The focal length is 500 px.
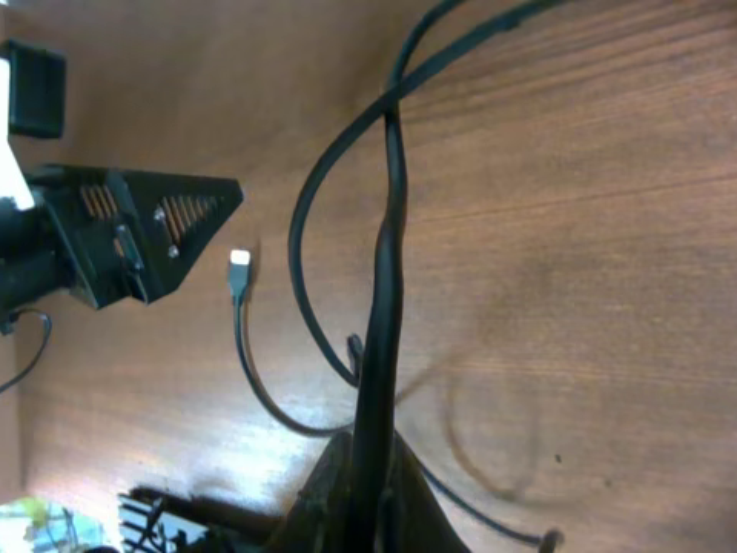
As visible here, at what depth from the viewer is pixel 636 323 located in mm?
273

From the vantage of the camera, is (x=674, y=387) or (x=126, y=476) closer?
(x=674, y=387)

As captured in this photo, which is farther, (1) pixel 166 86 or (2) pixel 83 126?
(2) pixel 83 126

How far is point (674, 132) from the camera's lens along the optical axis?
0.26 meters

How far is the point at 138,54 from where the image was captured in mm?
584

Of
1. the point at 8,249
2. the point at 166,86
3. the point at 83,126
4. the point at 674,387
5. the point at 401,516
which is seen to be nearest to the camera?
the point at 401,516

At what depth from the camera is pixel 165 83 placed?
1.808ft

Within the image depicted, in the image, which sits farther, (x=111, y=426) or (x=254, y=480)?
(x=111, y=426)

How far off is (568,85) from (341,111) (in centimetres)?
17.6

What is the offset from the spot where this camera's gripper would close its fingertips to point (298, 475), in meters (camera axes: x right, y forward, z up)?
(-0.061, 0.335, -0.137)

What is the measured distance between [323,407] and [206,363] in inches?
6.26

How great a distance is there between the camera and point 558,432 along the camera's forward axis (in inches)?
11.79

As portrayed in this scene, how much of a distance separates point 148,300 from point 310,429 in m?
0.21

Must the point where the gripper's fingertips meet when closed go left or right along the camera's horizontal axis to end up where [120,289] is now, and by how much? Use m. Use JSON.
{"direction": "left", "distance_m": 0.130}

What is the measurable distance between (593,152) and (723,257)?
88 mm

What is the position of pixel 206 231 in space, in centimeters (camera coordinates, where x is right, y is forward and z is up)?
(-9.2, 28.5, 2.6)

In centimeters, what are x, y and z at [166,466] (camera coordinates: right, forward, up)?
(-22.4, 55.3, -21.0)

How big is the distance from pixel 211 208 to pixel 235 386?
24.5 cm

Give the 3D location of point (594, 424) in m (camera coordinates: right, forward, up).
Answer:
(0.132, 0.287, -0.086)

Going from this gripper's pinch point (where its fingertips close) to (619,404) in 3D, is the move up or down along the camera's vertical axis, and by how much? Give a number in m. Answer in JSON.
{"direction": "down", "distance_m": 0.038}

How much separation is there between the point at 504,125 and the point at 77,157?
0.61 m

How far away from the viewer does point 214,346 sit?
0.50 metres

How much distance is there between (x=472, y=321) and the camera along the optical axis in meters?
0.33

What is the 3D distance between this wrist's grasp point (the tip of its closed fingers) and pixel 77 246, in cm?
21.2

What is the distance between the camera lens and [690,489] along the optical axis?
10.18 inches

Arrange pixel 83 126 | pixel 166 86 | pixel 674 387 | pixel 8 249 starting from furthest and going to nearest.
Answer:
pixel 83 126
pixel 166 86
pixel 674 387
pixel 8 249

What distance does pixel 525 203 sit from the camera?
0.31m
